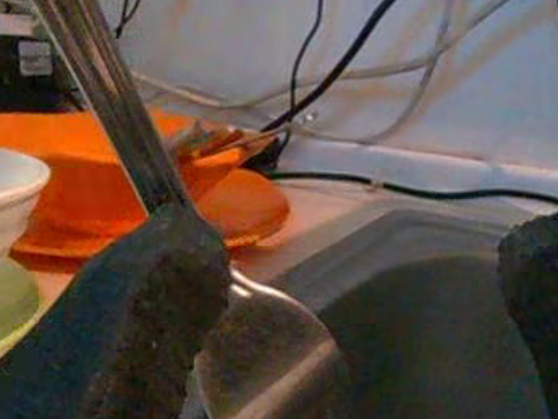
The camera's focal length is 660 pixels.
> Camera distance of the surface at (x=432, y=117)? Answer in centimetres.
Its depth is about 53.1 centimetres.
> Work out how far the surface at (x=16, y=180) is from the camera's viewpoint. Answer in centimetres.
It's roughly 26.6 centimetres from the lens.
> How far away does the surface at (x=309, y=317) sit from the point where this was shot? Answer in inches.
5.3 inches.
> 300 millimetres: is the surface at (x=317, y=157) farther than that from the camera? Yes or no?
Yes.
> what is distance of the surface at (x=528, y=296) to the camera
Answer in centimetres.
Around 9.6 centimetres.
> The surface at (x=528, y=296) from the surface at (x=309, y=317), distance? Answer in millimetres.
roughly 50 millimetres
